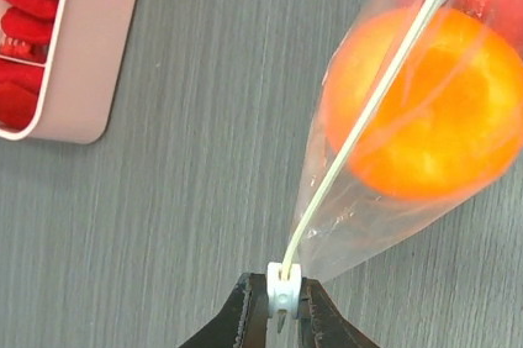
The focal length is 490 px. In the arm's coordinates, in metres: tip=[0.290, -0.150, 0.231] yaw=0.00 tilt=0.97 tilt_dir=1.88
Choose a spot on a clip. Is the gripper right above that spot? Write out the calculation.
Clip: at (284, 285)
Where the gripper would land: (409, 261)
Error right in the picture ≈ 0.007 m (measured in the arm's xy plane; from this camera angle, the point appears left of the landing spot)
Error up in the picture ≈ 0.002 m
Picture right, in the arm's axes = (cos(yaw), sin(yaw)) = (cos(0.00), sin(0.00)) = (1.000, 0.000)
Picture up, in the arm's axes = (-sin(yaw), cos(yaw)) = (0.000, 1.000)
Move = error right * picture right + error up * picture up = 0.007 * (1.000, 0.000) + 0.002 * (0.000, 1.000) = (0.007, 0.002) m
Target = tip + move = (0.290, -0.150) + (0.007, 0.002) = (0.297, -0.148) m
Distance to move = sqrt(0.007^2 + 0.002^2) = 0.007 m
Lined up (within 0.02 m)? 0.007 < 0.02, so yes
